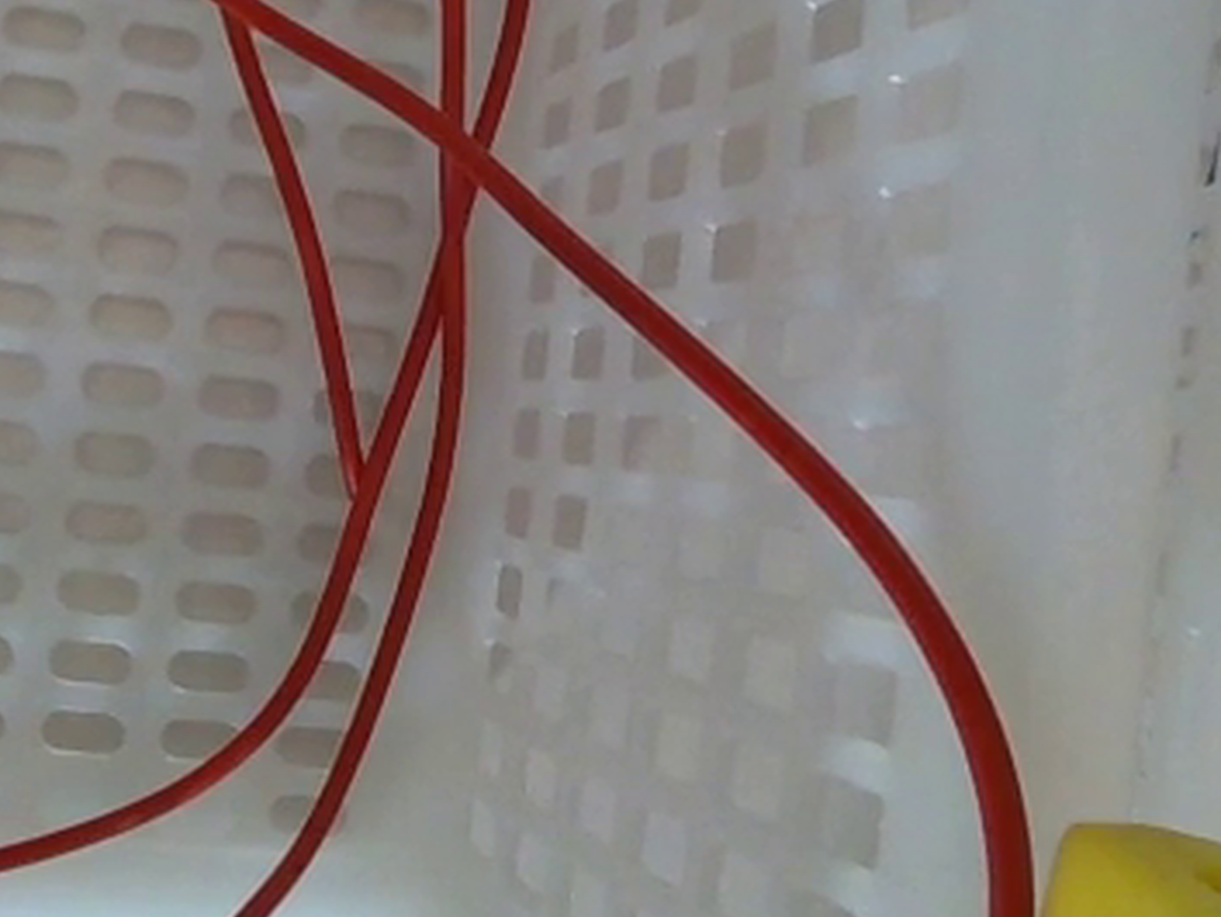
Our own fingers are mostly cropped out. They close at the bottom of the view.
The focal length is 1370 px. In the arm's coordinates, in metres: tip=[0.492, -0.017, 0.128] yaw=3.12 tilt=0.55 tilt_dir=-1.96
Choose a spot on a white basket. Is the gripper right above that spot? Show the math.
White basket: pixel (914, 12)
Going straight down, the gripper lands at: (353, 690)
Gap right in the image ~ 0.042 m
Gap up in the image ~ 0.069 m
Image right, in the arm's axes = (cos(yaw), sin(yaw)) = (cos(3.12), sin(3.12)) = (-1.000, 0.022)
Image up, in the arm's axes = (-sin(yaw), cos(yaw)) = (-0.022, -1.000)
Move = gap right * image right + gap up * image up = 0.042 * (-1.000, 0.022) + 0.069 * (-0.022, -1.000) = (-0.044, -0.068) m
Goal = tip + move = (0.492, -0.017) + (-0.044, -0.068) = (0.448, -0.085) m
Length of the move = sqrt((-0.044)**2 + (-0.068)**2) = 0.081 m
Lined up (within 0.02 m)? 0.081 >= 0.02, so no
